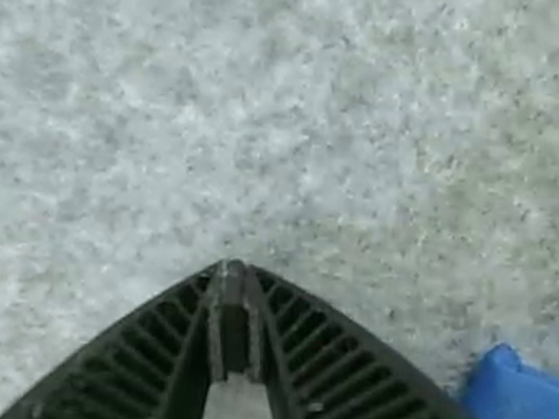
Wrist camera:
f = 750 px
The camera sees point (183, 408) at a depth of 10.3 cm.
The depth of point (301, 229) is 12.4 cm.
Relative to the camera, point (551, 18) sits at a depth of 12.1 cm.
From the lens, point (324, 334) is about 10.7 cm away.
